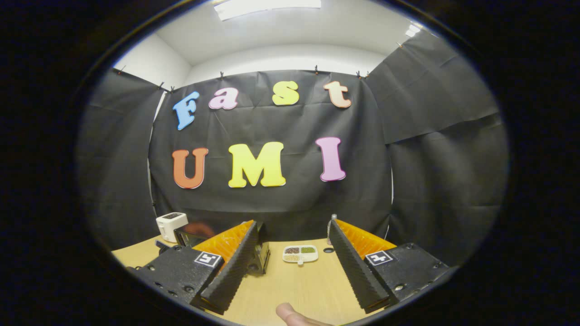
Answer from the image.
Question: Camera distance of pixel (168, 193)? A rough figure will do.
Answer: The depth is 78 cm.

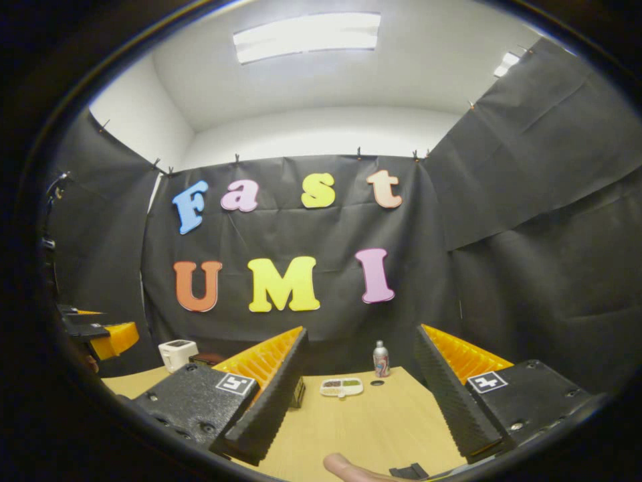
Question: Camera distance of pixel (441, 284)? A rough figure will do.
Answer: The depth is 103 cm.

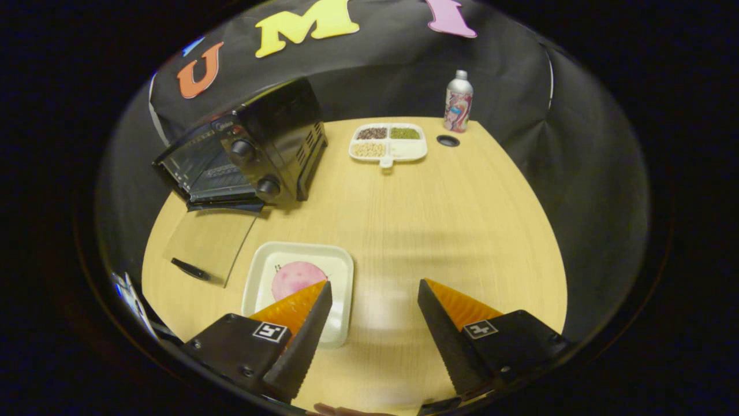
Question: Camera distance of pixel (265, 186)? A rough figure will do.
Answer: The depth is 24 cm.

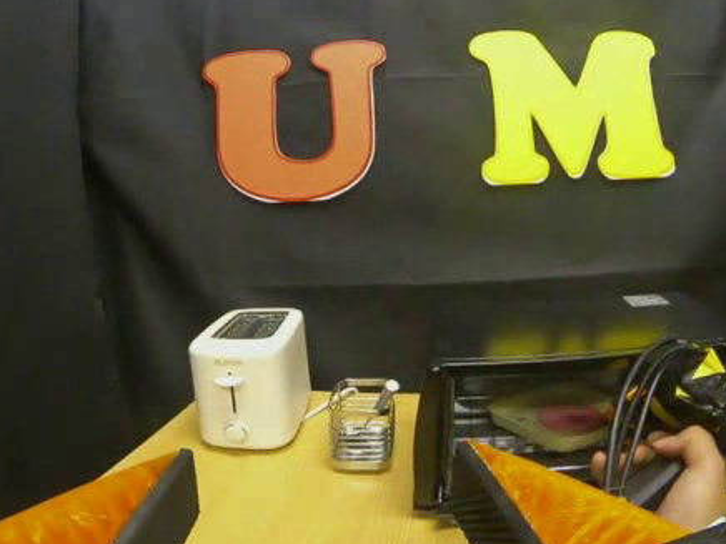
Question: Camera distance of pixel (550, 276)? A rough figure will do.
Answer: The depth is 84 cm.

